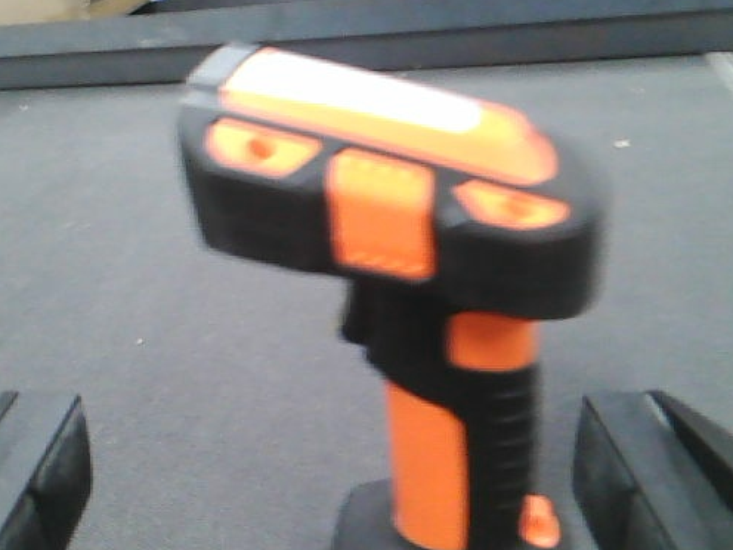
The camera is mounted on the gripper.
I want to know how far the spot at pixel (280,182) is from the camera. About 16.5 cm.
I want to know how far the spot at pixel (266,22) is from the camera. About 81.9 cm.
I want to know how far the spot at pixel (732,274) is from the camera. About 41.6 cm.
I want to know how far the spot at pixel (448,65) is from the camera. About 80.2 cm.
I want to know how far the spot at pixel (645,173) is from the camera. About 53.1 cm.
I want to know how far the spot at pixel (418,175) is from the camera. About 16.7 cm.
